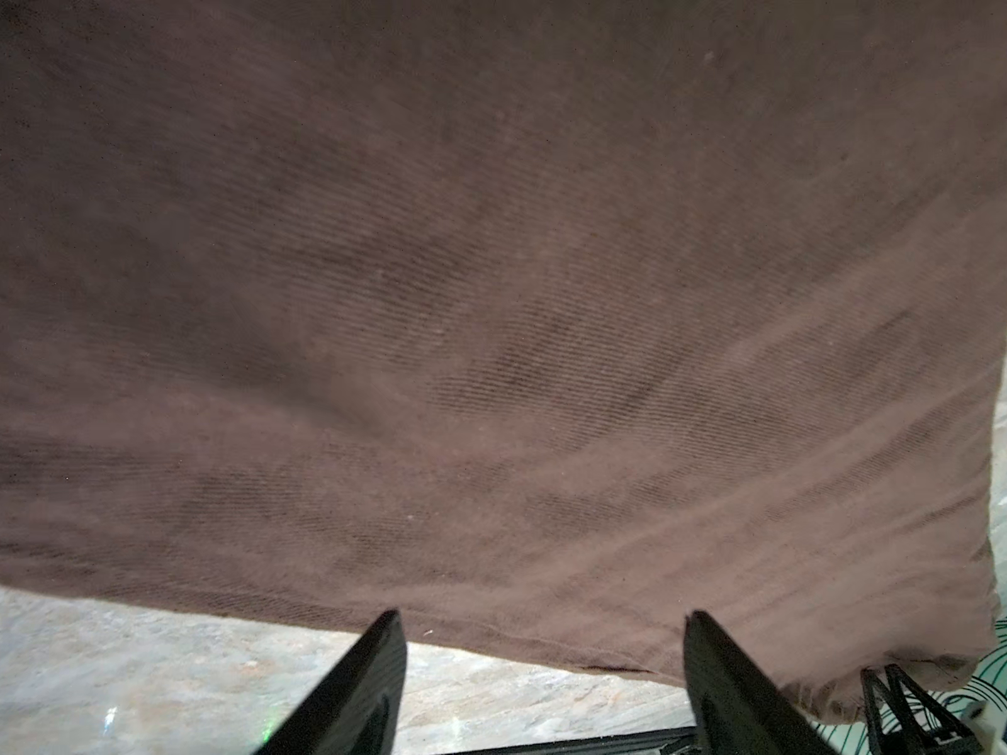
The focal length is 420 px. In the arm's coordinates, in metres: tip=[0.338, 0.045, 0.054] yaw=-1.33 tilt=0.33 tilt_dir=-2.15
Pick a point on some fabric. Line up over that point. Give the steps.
Fabric: at (504, 318)
Where the gripper would land: (503, 462)
Error right in the image ≈ 0.002 m
Error up in the image ≈ 0.047 m
Image right, in the arm's axes = (cos(yaw), sin(yaw)) = (cos(-1.33), sin(-1.33)) = (0.238, -0.971)
Image up, in the arm's axes = (-sin(yaw), cos(yaw)) = (0.971, 0.238)
Move = error right × image right + error up × image up = 0.002 × (0.238, -0.971) + 0.047 × (0.971, 0.238) = (0.046, 0.009) m
New position = tip + move = (0.338, 0.045) + (0.046, 0.009) = (0.384, 0.054) m
Distance to move = √(0.046² + 0.009²) = 0.047 m
Lined up before moving (within 0.02 m)? 0.047 ≥ 0.02, so no
